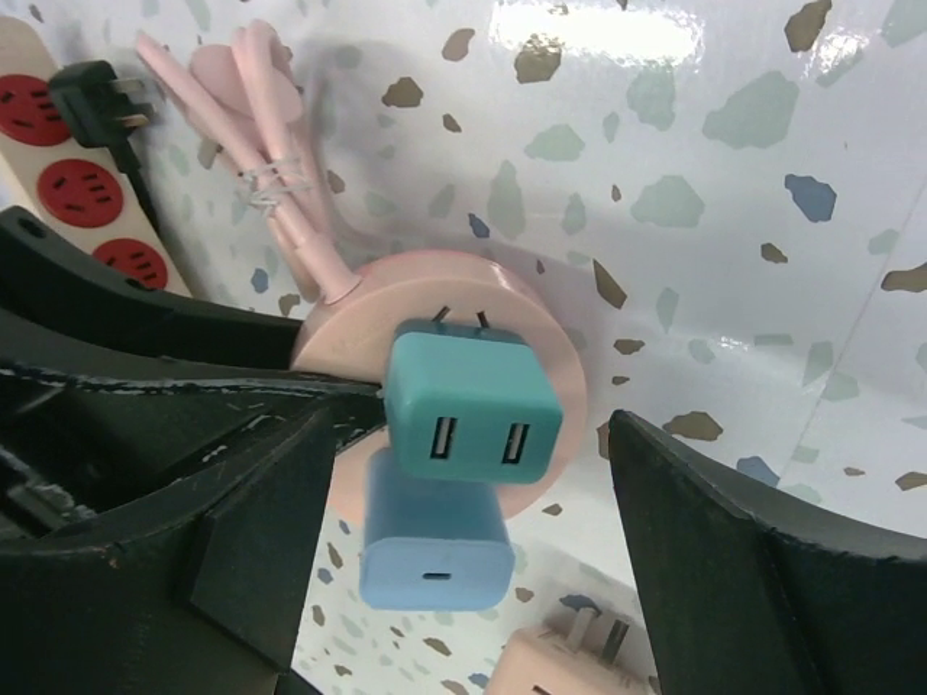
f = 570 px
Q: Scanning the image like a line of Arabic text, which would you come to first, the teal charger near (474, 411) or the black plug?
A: The teal charger
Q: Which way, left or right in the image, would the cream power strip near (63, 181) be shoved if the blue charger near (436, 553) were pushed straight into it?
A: Left
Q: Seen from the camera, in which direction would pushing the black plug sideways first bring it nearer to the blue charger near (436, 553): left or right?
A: Right
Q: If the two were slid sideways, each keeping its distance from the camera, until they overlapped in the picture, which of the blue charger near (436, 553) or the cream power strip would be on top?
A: The blue charger
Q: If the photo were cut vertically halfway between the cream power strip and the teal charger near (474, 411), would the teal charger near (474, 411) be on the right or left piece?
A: Right
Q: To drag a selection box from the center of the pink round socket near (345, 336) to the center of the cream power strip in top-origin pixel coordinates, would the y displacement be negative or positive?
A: Negative
